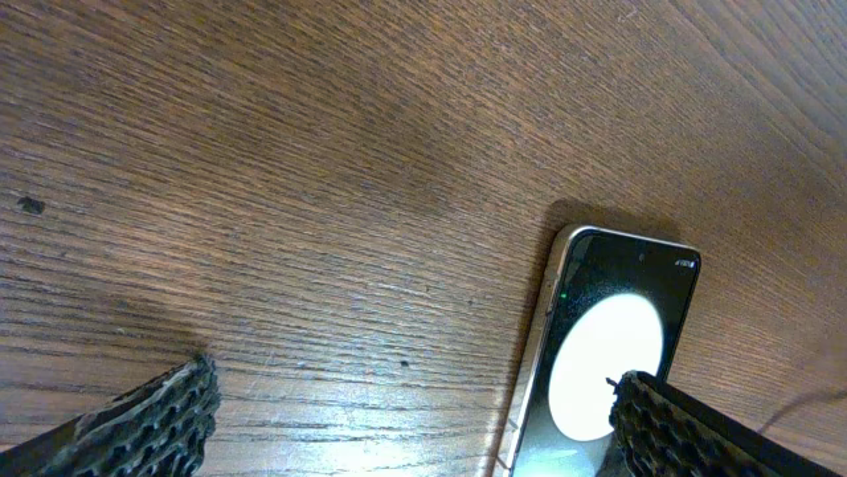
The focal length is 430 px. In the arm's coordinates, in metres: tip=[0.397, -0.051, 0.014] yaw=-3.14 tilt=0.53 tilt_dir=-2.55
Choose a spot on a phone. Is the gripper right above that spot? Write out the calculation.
Phone: at (618, 282)
Going straight down, the gripper lands at: (377, 344)
Gap right in the picture: about 0.085 m
Gap up in the picture: about 0.011 m
Picture right, in the arm's axes = (cos(yaw), sin(yaw)) = (cos(-3.14), sin(-3.14)) = (-1.000, -0.002)
Picture up, in the arm's axes = (-sin(yaw), cos(yaw)) = (0.002, -1.000)
Move = gap right * picture right + gap up * picture up = 0.085 * (-1.000, -0.002) + 0.011 * (0.002, -1.000) = (-0.085, -0.011) m
New position = tip + move = (0.397, -0.051) + (-0.085, -0.011) = (0.312, -0.062) m
Distance to move = sqrt((-0.085)^2 + (-0.011)^2) = 0.086 m
Lined up (within 0.02 m)? 0.086 >= 0.02, so no
